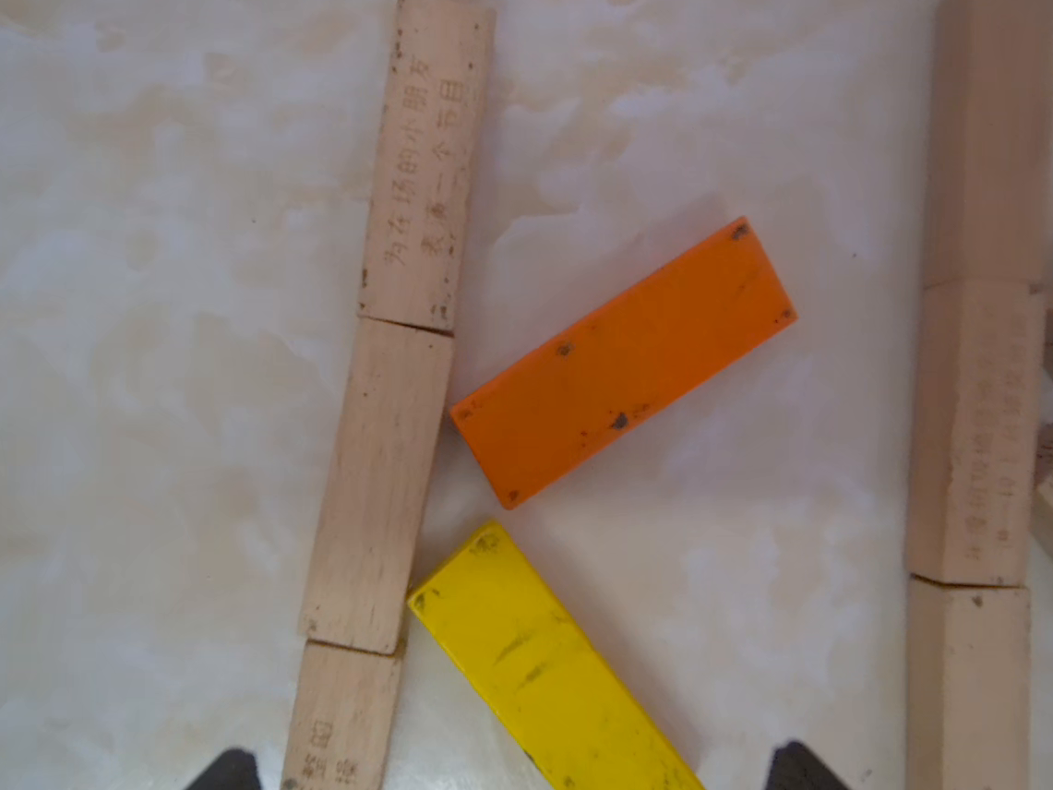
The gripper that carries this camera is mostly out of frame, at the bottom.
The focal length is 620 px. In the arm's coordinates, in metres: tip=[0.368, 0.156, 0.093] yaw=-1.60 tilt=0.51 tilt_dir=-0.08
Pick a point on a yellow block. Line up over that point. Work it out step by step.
Yellow block: at (487, 607)
Going straight down, the gripper lands at: (497, 660)
Offset right in the picture ≈ -0.002 m
Offset up in the picture ≈ 0.012 m
Picture right, in the arm's axes = (cos(yaw), sin(yaw)) = (cos(-1.60), sin(-1.60)) = (-0.029, -1.000)
Picture up, in the arm's axes = (-sin(yaw), cos(yaw)) = (1.000, -0.029)
Move = offset right × picture right + offset up × picture up = -0.002 × (-0.029, -1.000) + 0.012 × (1.000, -0.029) = (0.012, 0.002) m
New position = tip + move = (0.368, 0.156) + (0.012, 0.002) = (0.380, 0.158) m
Length of the move = √(0.012² + 0.002²) = 0.012 m
Lined up before moving (within 0.02 m)? 0.012 < 0.02, so yes
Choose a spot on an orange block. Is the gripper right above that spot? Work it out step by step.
Orange block: at (709, 304)
Going straight down, the gripper lands at: (497, 660)
Offset right in the picture ≈ 0.054 m
Offset up in the picture ≈ 0.085 m
Picture right, in the arm's axes = (cos(yaw), sin(yaw)) = (cos(-1.60), sin(-1.60)) = (-0.029, -1.000)
Picture up, in the arm's axes = (-sin(yaw), cos(yaw)) = (1.000, -0.029)
Move = offset right × picture right + offset up × picture up = 0.054 × (-0.029, -1.000) + 0.085 × (1.000, -0.029) = (0.083, -0.056) m
New position = tip + move = (0.368, 0.156) + (0.083, -0.056) = (0.451, 0.100) m
Length of the move = √(0.083² + (-0.056)²) = 0.100 m
Lined up (within 0.02 m)? 0.100 ≥ 0.02, so no
